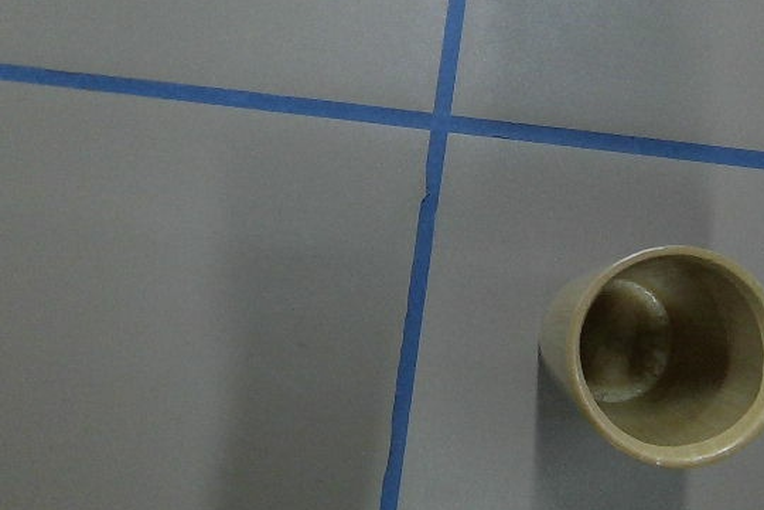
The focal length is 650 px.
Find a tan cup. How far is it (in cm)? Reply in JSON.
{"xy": [665, 343], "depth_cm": 36.6}
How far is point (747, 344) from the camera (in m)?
0.28
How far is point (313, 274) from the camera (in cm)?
38.1
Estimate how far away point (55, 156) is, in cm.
38.6
